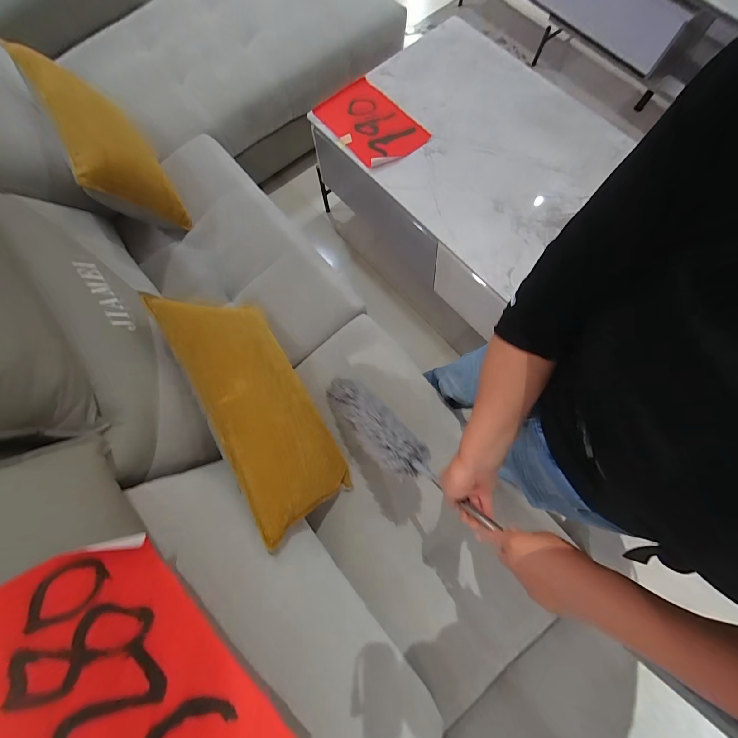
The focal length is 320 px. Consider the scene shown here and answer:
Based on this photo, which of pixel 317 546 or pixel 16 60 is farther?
pixel 16 60

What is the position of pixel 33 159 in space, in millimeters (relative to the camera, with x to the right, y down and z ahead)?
(-994, -621, 950)

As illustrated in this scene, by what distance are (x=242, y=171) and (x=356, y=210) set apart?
19.20 inches

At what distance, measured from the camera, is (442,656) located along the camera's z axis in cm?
77.5

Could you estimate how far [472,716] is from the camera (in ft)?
2.468

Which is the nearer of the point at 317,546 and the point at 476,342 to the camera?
the point at 317,546

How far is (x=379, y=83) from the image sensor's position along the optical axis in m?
1.150

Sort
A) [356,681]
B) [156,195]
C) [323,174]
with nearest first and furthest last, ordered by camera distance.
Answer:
[356,681] < [156,195] < [323,174]

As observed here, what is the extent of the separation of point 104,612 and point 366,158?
1.233 meters

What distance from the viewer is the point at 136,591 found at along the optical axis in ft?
1.414

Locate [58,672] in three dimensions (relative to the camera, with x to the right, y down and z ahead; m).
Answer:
(-0.334, 0.326, 0.345)

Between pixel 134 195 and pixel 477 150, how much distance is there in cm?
111.3

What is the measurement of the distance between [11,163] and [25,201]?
6.34 inches

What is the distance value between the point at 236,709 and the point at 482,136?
154.1cm

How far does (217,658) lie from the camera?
1.421ft

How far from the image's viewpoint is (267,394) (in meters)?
0.764

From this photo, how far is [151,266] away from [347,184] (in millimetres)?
804

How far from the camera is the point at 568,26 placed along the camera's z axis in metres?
1.683

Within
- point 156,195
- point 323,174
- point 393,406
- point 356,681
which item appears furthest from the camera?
point 323,174

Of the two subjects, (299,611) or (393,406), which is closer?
(299,611)

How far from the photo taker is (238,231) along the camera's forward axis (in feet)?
3.638

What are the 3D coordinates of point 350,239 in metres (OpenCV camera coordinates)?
(-0.089, -0.625, 1.553)

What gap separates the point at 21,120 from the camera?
953 millimetres
